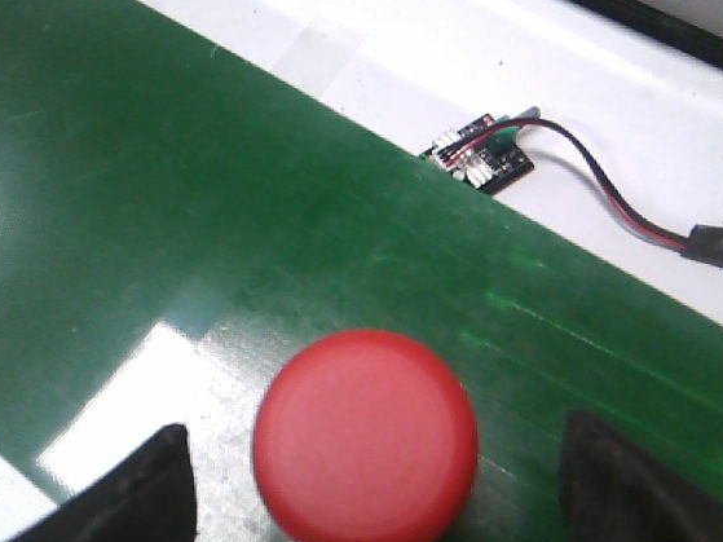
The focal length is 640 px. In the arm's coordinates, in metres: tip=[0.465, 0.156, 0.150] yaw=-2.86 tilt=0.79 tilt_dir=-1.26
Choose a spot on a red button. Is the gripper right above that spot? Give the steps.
Red button: pixel (366, 436)
Where the gripper would land: (388, 467)
Gap right in the image ≈ -0.003 m
Gap up in the image ≈ 0.003 m
Image right, in the arm's axes = (cos(yaw), sin(yaw)) = (cos(-2.86), sin(-2.86)) = (-0.961, -0.278)
Image up, in the arm's axes = (-sin(yaw), cos(yaw)) = (0.278, -0.961)
Move = gap right · image right + gap up · image up = -0.003 · (-0.961, -0.278) + 0.003 · (0.278, -0.961) = (0.004, -0.002) m
Goal = tip + move = (0.465, 0.156) + (0.004, -0.002) = (0.469, 0.154) m
Distance to move = √(0.004² + (-0.002)²) = 0.004 m
Lined up (within 0.02 m)? 0.004 < 0.02, so yes
